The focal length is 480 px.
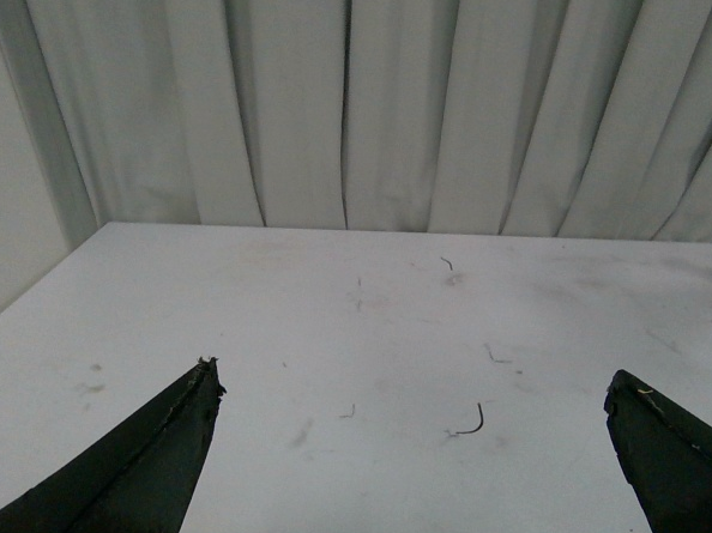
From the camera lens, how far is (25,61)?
55.3 centimetres

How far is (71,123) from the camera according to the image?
0.624m

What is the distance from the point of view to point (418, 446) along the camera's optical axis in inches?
15.43

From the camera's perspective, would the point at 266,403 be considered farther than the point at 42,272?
No

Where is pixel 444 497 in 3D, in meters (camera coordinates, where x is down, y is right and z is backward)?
(0.172, 0.066, -0.353)

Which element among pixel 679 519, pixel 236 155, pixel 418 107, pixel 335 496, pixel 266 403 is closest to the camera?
pixel 679 519

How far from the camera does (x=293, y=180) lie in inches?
26.22

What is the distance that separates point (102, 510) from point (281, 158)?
2.003ft

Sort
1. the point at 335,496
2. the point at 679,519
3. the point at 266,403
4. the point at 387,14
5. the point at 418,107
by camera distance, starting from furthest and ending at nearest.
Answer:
1. the point at 418,107
2. the point at 387,14
3. the point at 266,403
4. the point at 335,496
5. the point at 679,519

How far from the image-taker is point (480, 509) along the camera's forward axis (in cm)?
34.5

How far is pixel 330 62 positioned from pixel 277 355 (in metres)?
0.343

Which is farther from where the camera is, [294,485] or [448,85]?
[448,85]

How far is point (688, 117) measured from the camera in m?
0.573

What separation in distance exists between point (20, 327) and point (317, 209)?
15.15 inches

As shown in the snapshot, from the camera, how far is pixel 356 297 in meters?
0.574

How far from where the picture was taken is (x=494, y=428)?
1.341 feet

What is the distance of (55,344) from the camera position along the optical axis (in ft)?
1.640

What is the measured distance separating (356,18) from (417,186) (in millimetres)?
229

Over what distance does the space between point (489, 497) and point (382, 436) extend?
9.5 centimetres

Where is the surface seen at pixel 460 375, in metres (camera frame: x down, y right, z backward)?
(0.106, 0.103, -0.465)

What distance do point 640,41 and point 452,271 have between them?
0.337 m

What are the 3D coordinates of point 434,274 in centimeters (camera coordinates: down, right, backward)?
(1.1, 10.2, -61.9)

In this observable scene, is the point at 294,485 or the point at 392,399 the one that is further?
the point at 392,399
